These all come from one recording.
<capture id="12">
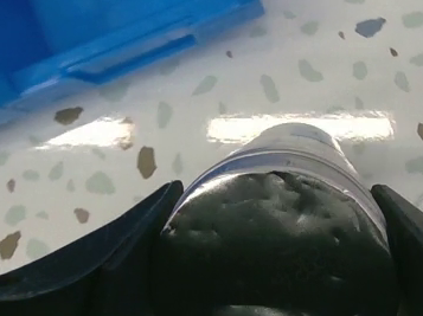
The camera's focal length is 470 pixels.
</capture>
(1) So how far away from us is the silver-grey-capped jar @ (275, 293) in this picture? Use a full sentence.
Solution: The silver-grey-capped jar @ (275, 293) sits 9.7cm from the camera.
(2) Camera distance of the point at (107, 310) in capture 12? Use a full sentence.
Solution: The picture puts the point at (107, 310) in capture 12 at a depth of 8.9cm.
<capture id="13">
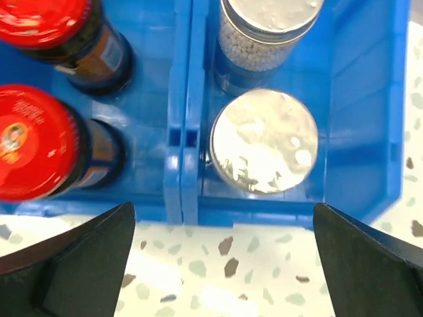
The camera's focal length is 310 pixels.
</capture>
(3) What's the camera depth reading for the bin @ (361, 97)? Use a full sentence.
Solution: The range from the camera to the bin @ (361, 97) is 24.9cm.
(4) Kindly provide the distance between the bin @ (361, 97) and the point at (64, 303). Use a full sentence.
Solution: The estimated distance from the point at (64, 303) to the bin @ (361, 97) is 24.8cm.
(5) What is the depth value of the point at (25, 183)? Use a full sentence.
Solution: The range from the camera to the point at (25, 183) is 17.5cm.
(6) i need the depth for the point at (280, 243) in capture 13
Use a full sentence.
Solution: Measured from the camera, the point at (280, 243) in capture 13 is 31.2cm away.
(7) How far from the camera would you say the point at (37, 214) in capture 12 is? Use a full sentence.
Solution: The point at (37, 214) in capture 12 lies at roughly 32.3cm from the camera.
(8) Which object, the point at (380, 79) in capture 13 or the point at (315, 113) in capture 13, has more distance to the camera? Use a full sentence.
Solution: Checking the point at (380, 79) in capture 13 against the point at (315, 113) in capture 13, the farther from the camera turns out to be the point at (315, 113) in capture 13.
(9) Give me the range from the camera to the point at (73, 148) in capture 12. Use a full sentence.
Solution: Seen from the camera, the point at (73, 148) in capture 12 lies at a depth of 31.9cm.
